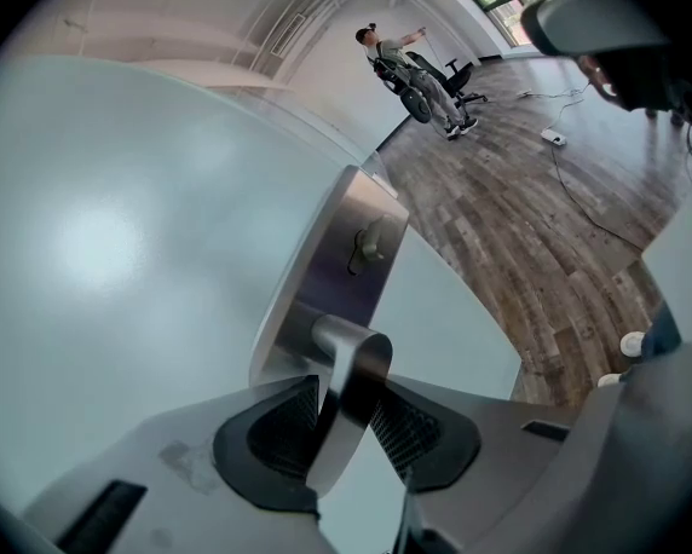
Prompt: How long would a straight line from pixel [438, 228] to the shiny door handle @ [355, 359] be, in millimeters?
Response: 1672 millimeters.

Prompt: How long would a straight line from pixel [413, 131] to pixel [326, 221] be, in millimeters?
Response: 4253 millimeters.

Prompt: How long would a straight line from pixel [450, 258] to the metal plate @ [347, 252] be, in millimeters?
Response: 1360 millimeters.

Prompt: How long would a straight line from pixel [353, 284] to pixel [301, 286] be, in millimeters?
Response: 33 millimeters.

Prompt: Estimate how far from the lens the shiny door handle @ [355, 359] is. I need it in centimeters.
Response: 7.0 centimeters.

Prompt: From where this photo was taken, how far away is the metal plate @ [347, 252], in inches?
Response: 4.5 inches.

